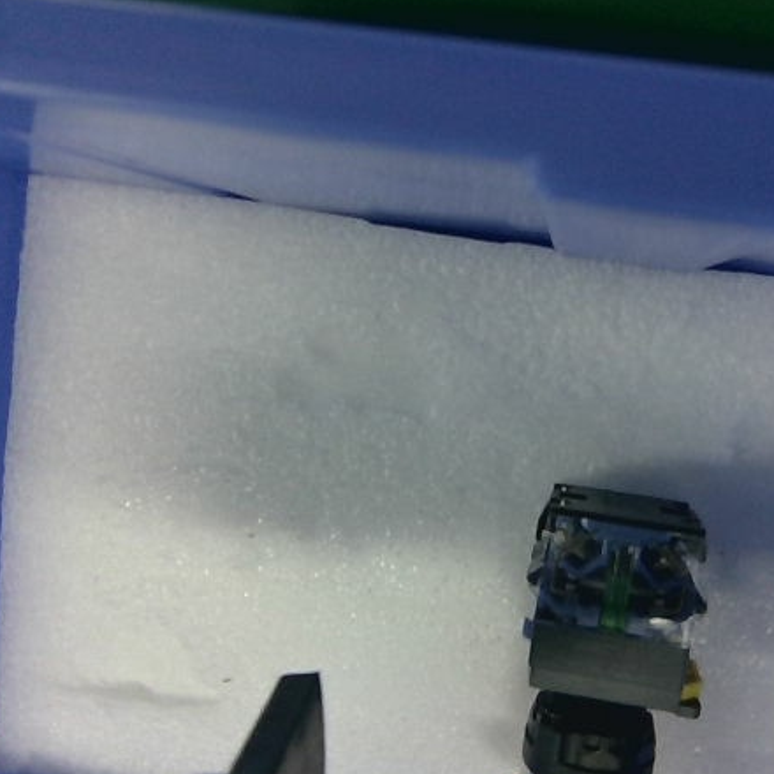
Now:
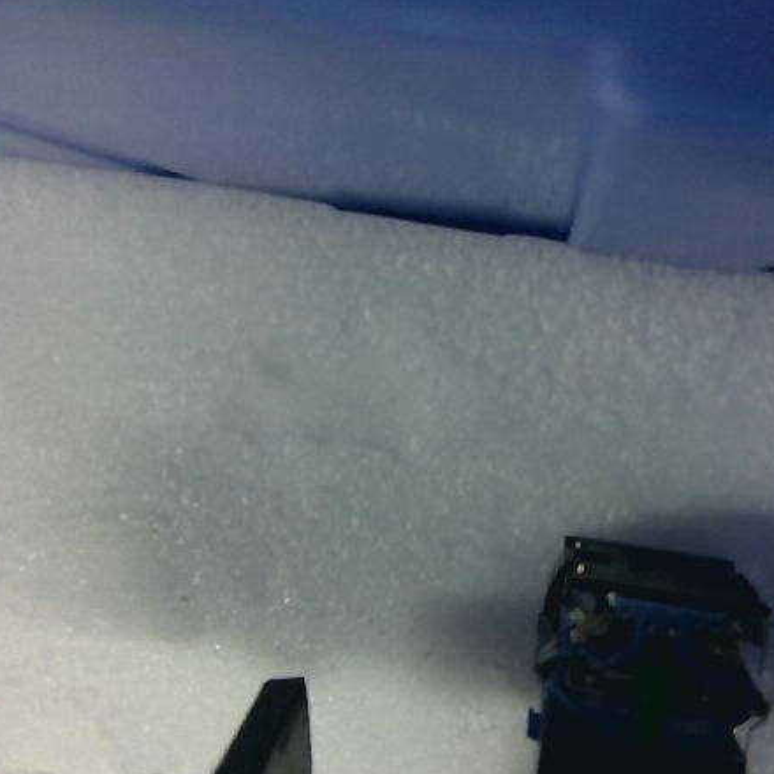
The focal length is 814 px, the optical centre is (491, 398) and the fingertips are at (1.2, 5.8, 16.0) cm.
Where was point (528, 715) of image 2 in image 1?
[524, 622]
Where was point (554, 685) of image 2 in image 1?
[541, 591]
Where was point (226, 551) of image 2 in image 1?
[283, 497]
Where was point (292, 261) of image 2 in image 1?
[336, 265]
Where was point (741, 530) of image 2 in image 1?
[695, 477]
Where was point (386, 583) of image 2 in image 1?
[411, 522]
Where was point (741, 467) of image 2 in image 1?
[694, 427]
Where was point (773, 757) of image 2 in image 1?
[711, 645]
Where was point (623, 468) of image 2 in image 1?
[600, 429]
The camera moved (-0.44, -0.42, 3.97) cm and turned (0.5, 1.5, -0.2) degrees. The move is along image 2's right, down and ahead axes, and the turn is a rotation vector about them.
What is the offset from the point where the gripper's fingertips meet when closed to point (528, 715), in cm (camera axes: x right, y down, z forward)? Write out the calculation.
Match in image 1: (524, 622)
Lens distortion: small
Without the rotation = (524, 622) rotated by (-0.5, -1.5, 0.2) degrees = (502, 630)
Shift in y = 630 − 715 = -85 px
Pixels from centre = 630 − 398 = 232 px
Depth = (focal length × move down − pixels from centre × move ahead) / shift = (814 × (-0.42) − 232 × 3.97) / (-85) = (-341.88 − 921.04) / (-85) = -1262.92 / (-85) = 14.9 cm
Right of the camera = (x − centre x) × depth / focal length = (528 − 491) × 14.9 / 814 = 0.7 cm
Down from the camera = (y − centre y) × depth / focal length = (715 − 398) × 14.9 / 814 = 5.8 cm
Offset = (right, down, depth) − fingertips = (0.7, 5.8, 14.9) − (1.2, 5.8, 16.0) = (-0.5, 0.0, -1.1) cm
Is that point where the fingertips would close? yes
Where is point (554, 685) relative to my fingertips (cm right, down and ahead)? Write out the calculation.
Match in image 1: (541, 591)
Lens distortion: small
Without the rotation = (541, 591) rotated by (-0.5, -1.5, 0.2) degrees = (519, 598)
Shift in y = 598 − 685 = -87 px
Pixels from centre = 598 − 398 = 200 px
Depth = (focal length × move down − pixels from centre × move ahead) / shift = (814 × (-0.42) − 200 × 3.97) / (-87) = (-341.88 − 794) / (-87) = -1135.88 / (-87) = 13.1 cm
Right of the camera = (x − centre x) × depth / focal length = (554 − 491) × 13.1 / 814 = 1.0 cm
Down from the camera = (y − centre y) × depth / focal length = (685 − 398) × 13.1 / 814 = 4.6 cm
Offset = (right, down, depth) − fingertips = (1.0, 4.6, 13.1) − (1.2, 5.8, 16.0) = (-0.2, -1.2, -2.9) cm
Is that point where the fingertips would close? maybe
